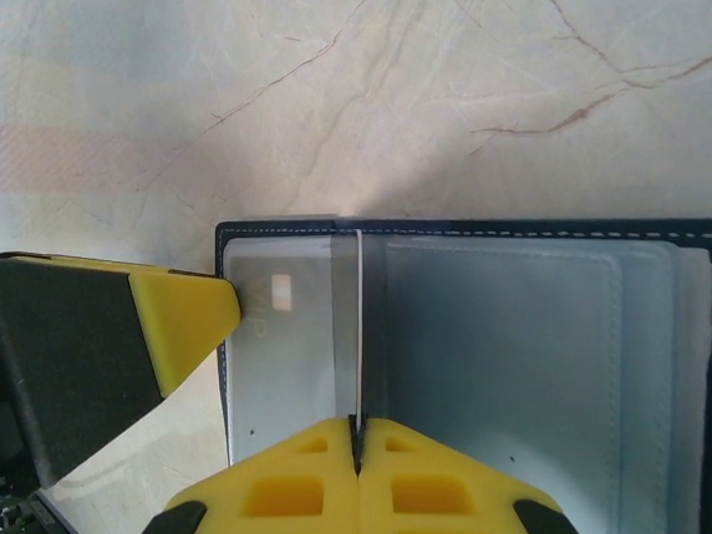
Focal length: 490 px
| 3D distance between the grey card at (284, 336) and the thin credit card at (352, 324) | 0.031 m. |
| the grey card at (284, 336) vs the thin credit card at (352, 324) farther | The grey card. |
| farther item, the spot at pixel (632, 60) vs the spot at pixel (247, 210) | The spot at pixel (247, 210). |
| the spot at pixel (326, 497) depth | 0.065 m. |
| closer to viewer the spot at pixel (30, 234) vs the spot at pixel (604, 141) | The spot at pixel (604, 141). |
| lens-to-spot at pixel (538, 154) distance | 0.104 m. |
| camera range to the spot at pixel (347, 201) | 0.142 m. |
